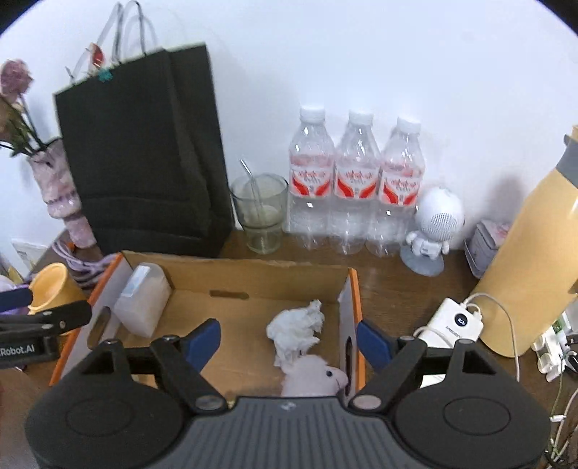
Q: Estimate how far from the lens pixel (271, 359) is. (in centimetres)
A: 30.8
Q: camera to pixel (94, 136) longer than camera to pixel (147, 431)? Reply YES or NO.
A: YES
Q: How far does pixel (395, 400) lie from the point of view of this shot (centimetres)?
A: 6.0
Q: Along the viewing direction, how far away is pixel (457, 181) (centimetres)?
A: 35.9
